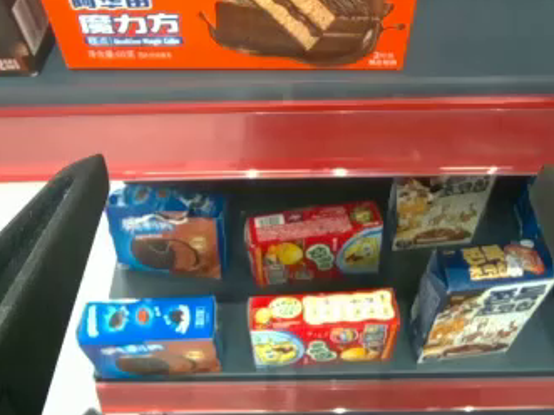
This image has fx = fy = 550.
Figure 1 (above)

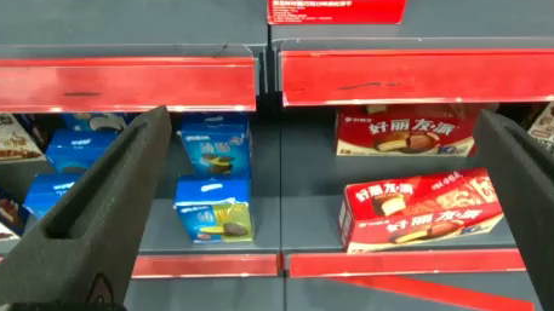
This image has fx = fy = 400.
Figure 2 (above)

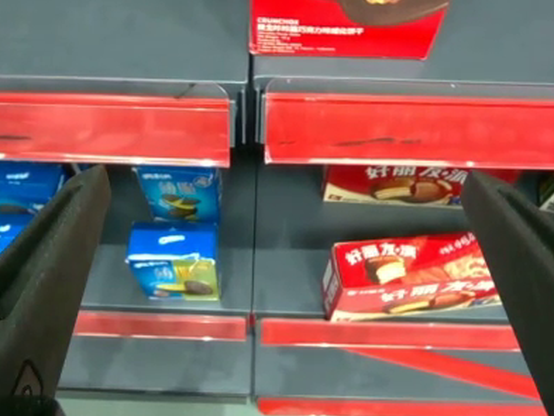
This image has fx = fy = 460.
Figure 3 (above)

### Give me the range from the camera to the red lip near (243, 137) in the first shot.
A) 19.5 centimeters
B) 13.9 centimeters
A

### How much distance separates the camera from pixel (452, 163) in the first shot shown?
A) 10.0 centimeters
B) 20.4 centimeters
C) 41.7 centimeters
B

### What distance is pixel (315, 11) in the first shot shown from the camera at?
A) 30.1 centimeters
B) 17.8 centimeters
B

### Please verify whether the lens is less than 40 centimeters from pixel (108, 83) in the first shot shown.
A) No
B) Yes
B

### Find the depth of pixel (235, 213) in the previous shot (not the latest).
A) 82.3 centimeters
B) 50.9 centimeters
B

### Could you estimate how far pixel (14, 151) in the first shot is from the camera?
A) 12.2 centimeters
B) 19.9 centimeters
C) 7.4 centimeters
B

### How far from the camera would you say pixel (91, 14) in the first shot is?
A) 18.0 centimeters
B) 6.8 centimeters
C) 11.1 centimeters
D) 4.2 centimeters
A

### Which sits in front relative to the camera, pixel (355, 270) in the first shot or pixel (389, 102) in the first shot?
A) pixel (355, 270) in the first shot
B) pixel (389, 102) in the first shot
B

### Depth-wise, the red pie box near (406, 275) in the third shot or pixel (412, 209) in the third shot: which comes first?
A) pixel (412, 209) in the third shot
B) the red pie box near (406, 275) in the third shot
B

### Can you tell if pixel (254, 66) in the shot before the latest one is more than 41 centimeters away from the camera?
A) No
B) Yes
A

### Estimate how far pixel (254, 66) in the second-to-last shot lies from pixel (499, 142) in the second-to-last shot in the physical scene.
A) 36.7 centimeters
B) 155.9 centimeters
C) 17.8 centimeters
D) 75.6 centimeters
C

